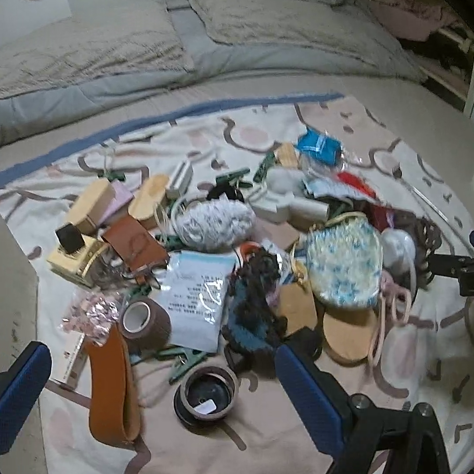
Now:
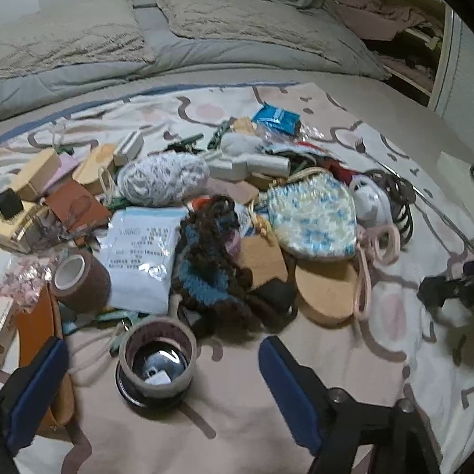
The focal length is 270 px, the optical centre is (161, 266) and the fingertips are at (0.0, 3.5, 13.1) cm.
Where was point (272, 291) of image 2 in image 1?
[302, 337]
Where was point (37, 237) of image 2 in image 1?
[99, 272]
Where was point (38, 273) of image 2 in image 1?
[104, 309]
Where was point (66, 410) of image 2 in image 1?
[134, 428]
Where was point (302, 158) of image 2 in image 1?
[340, 201]
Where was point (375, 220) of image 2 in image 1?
[400, 267]
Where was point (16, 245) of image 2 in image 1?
[80, 279]
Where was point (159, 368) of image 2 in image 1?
[208, 397]
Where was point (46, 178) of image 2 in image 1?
[103, 210]
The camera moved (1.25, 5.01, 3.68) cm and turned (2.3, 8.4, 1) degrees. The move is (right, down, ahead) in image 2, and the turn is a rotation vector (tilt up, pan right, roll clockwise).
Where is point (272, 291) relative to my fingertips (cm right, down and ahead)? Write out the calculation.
Match in image 1: (302, 337)
Lens distortion: too large to triangulate
Estimated depth: about 17.5 cm
Right of the camera: about 7.7 cm
Down from the camera: about 1.7 cm
From the fingertips = (right, down, depth) - fingertips = (7.7, 1.7, 17.5) - (0.0, 3.5, 13.1) = (7.7, -1.8, 4.4) cm
Between the fingers? no
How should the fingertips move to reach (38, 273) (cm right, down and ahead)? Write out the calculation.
Match in image 1: (104, 309)
Lens distortion: small
Corrected for the turn = (104, 309) rotated by (-2.3, -8.4, -1) degrees = (61, 324)
Disparity in y = 324 - 273 = 51 px
Pixels from centre = 324 - 266 = 58 px
Depth = (focal length * move down - pixels from centre * move ahead) / disparity = (270 * 5.01 - 58 * 3.68) / 51 = (1352.7 - 213.44) / 51 = 1139.26 / 51 = 22.3 cm
Right of the camera: about -11.0 cm
Down from the camera: about 0.6 cm
From the fingertips = (right, down, depth) - fingertips = (-11.0, 0.6, 22.3) - (0.0, 3.5, 13.1) = (-11.0, -2.9, 9.2) cm
Between the fingers? no
